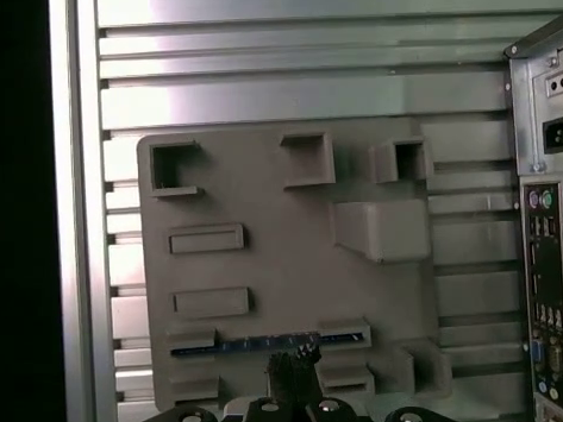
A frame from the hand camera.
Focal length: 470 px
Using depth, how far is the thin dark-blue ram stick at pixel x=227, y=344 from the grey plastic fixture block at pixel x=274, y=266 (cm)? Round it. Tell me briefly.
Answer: Close to 6 centimetres.
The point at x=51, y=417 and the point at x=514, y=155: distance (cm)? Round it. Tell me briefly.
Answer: roughly 118 centimetres
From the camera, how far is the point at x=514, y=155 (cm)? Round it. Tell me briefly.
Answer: Roughly 38 centimetres from the viewpoint.
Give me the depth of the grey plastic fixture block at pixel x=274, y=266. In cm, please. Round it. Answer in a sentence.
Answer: It's roughly 36 centimetres from the lens.
